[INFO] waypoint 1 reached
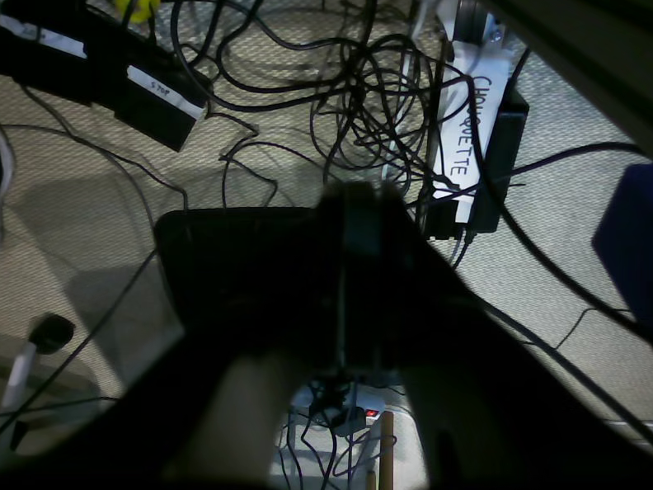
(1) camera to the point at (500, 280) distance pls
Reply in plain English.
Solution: Estimated at 83.0 cm.
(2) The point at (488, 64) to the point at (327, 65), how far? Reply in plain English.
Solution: It comes to 21.2 cm.
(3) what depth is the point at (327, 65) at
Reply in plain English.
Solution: Maybe 60.4 cm.
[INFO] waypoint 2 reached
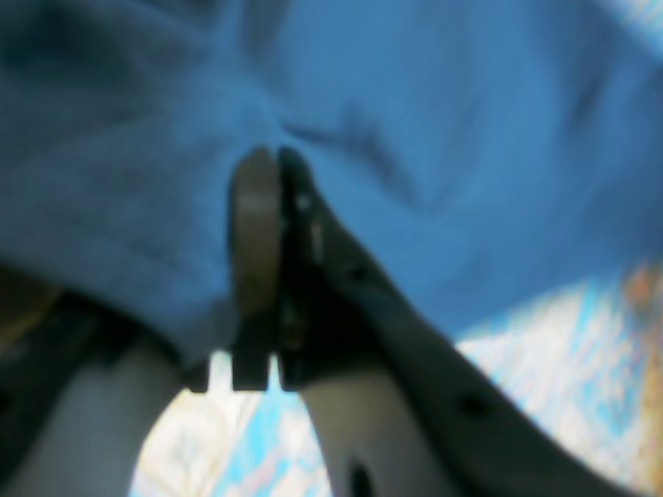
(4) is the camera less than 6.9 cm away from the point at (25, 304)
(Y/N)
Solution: N
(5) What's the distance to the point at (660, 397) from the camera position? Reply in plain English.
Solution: That's 41.5 cm.
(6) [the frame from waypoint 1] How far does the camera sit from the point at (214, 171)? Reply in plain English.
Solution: Roughly 72.8 cm from the viewpoint.
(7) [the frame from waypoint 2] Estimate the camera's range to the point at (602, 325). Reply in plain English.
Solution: It's 36.3 cm away.
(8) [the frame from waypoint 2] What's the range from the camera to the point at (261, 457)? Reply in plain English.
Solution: The point at (261, 457) sits about 19.8 cm away.
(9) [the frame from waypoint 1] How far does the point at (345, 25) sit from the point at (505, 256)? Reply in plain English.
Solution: Best guess: 47.9 cm.
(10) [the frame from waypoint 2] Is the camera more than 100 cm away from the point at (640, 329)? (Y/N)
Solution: N
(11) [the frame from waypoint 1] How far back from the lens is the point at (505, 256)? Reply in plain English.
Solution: 79.2 cm or so.
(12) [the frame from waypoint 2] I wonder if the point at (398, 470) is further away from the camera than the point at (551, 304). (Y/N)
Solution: N
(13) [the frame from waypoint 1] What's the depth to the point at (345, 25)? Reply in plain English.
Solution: It's roughly 57.2 cm from the lens.
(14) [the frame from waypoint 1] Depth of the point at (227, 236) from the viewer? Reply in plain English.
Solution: Looks like 73.4 cm.
